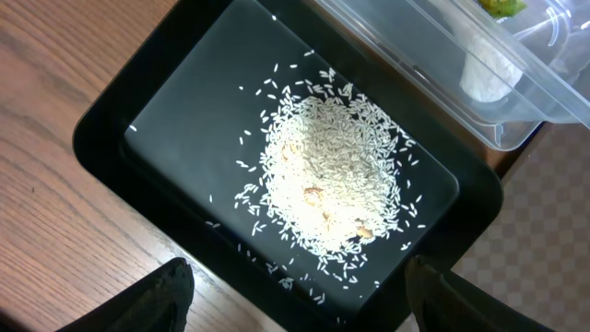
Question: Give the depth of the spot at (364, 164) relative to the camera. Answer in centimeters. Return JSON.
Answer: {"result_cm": 24.6}

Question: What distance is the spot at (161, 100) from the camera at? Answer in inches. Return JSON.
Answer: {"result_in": 9.5}

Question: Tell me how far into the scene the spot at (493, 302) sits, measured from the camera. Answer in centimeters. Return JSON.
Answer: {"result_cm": 6.3}

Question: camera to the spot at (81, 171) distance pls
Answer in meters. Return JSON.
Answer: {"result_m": 0.246}

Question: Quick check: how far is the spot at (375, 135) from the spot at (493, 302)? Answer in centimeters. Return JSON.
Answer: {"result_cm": 19.5}

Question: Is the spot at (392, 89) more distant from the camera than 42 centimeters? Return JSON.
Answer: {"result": false}

